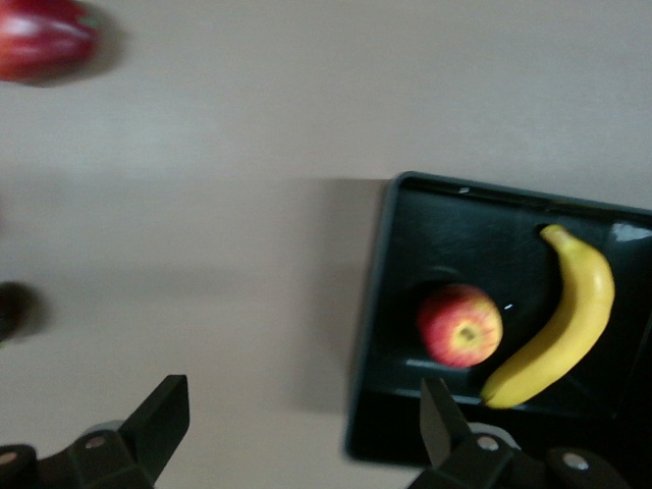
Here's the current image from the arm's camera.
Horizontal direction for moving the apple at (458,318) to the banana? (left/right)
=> right
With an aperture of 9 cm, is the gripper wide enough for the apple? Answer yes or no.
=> yes
